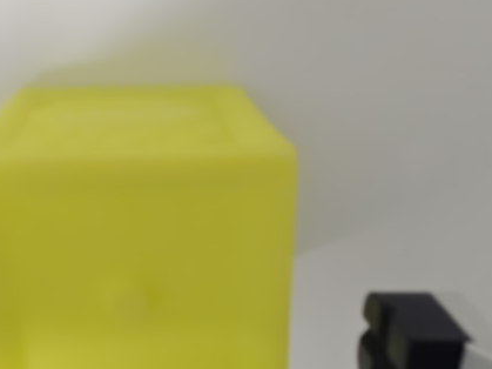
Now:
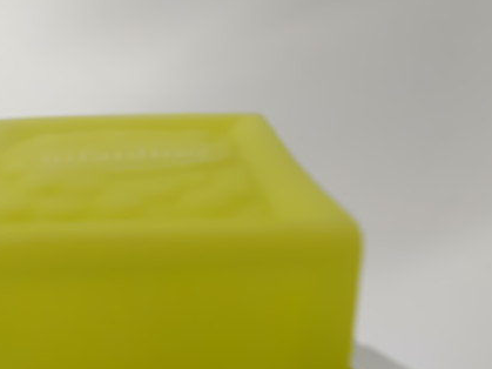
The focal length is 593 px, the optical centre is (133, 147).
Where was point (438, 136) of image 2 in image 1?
out of view
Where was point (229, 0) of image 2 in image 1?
[354, 43]
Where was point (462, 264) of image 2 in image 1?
out of view
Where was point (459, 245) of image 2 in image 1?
out of view
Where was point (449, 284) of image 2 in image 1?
out of view
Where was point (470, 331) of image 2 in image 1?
out of view
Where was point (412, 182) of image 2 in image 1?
out of view
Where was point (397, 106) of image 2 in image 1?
out of view
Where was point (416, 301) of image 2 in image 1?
out of view
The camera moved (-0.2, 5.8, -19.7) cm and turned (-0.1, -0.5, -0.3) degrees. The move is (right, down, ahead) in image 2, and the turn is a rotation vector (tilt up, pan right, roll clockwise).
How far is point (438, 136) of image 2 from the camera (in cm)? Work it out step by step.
Match in image 1: out of view, so can't triangulate
Estimated depth ≈ 35.3 cm
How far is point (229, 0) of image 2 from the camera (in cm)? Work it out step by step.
Match in image 1: (354, 43)
Lens distortion: small
Without the rotation = (354, 43) rotated by (0.1, 0.5, 0.3) degrees = (361, 43)
Disparity in x = 361 − 229 = 132 px
Pixels from centre = 361 − 133 = 228 px
Depth = (focal length × move right − pixels from centre × move ahead) / disparity = (593 × (-0.2) − 228 × (-19.7)) / 132 = (-118.6 − (-4491.6)) / 132 = 4373 / 132 = 33.1 cm
